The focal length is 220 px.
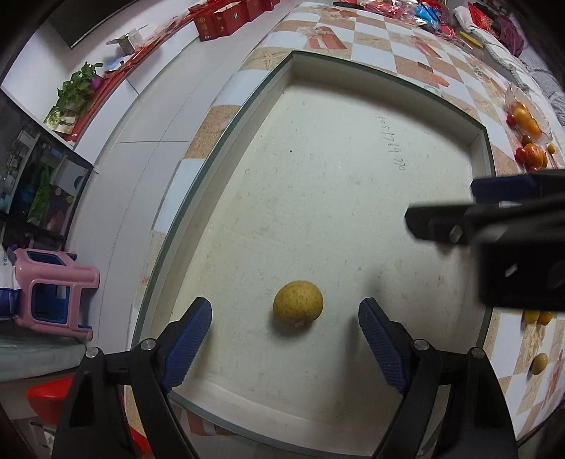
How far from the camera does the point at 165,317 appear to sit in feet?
0.42

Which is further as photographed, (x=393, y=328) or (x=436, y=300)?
(x=436, y=300)

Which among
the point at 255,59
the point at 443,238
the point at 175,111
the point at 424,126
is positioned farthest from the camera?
the point at 175,111

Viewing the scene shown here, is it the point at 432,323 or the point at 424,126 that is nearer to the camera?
the point at 432,323

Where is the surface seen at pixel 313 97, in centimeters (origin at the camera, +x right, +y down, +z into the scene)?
(2.7, -13.5, 17.2)

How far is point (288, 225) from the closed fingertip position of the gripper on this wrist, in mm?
47

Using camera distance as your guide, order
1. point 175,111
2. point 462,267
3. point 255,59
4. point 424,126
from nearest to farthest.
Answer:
point 462,267 < point 424,126 < point 255,59 < point 175,111

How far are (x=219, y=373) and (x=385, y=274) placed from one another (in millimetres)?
130

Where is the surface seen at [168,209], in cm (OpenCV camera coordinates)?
(-9.3, -2.5, 15.6)

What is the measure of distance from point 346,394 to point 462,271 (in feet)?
0.41

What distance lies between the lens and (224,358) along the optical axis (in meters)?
0.13

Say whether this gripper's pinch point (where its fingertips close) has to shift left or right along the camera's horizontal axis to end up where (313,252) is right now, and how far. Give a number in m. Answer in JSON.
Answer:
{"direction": "right", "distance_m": 0.018}

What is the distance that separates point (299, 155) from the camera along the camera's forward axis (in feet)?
0.51

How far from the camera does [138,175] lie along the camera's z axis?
33.89 inches

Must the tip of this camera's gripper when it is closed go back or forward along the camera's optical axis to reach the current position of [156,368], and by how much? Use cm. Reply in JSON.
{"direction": "back", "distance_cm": 7.1}

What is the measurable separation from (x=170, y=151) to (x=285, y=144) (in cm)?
96.0

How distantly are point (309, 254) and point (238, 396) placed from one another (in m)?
0.11

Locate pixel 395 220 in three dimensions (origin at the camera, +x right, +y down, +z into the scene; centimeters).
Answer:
(7.8, -1.4, 13.9)

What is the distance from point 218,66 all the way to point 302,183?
1.46 m

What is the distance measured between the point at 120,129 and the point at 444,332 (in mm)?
1633

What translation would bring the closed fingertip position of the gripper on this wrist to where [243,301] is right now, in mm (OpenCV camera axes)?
(-26, 4, 3)

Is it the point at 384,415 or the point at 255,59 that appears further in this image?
the point at 255,59

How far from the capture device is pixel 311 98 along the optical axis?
17.1 cm

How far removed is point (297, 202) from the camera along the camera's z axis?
0.15 metres

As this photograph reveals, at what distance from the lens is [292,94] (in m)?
0.17

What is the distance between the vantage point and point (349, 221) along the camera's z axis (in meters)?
0.14

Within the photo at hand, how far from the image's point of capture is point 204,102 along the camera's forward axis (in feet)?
3.07
